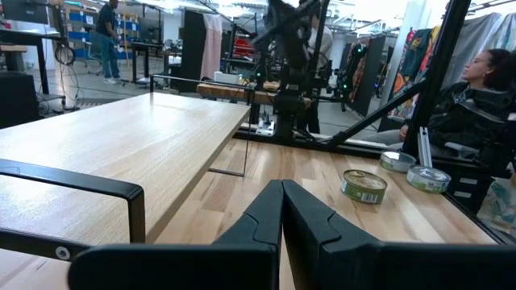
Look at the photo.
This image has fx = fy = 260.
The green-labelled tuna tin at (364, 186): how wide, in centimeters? 7.6 cm
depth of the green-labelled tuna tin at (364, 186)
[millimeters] 494 mm
